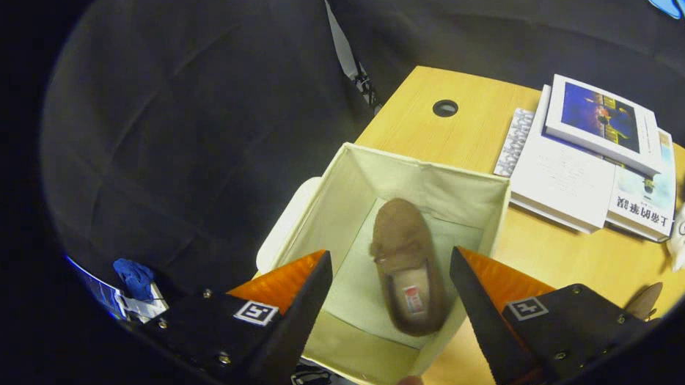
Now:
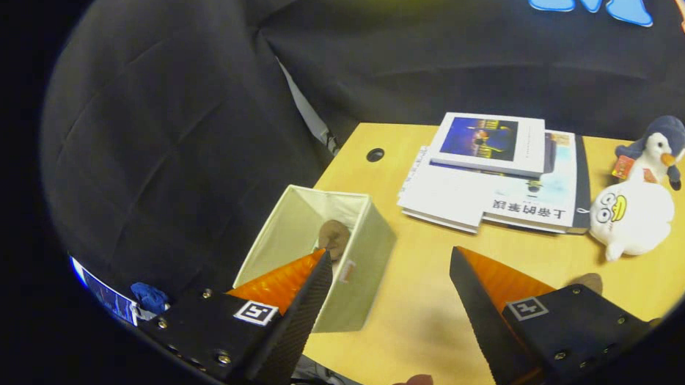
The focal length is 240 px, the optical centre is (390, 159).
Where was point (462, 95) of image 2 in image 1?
[558, 59]
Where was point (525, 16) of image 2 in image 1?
[641, 5]
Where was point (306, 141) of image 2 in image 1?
[338, 81]
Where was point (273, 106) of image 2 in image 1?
[304, 37]
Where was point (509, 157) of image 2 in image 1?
[634, 147]
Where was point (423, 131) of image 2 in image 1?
[506, 89]
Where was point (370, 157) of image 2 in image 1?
[437, 110]
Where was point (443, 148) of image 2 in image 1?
[564, 118]
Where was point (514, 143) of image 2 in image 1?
[636, 131]
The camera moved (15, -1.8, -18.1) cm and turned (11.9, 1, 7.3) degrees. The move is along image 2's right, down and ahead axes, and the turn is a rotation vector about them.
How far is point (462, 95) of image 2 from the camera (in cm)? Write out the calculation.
Same point in image 1: (558, 59)
Lens distortion: too large to triangulate
Depth ≈ 65.5 cm
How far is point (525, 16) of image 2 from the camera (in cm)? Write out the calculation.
Same point in image 1: (641, 5)
Lens distortion: too large to triangulate
Depth ≈ 39.7 cm
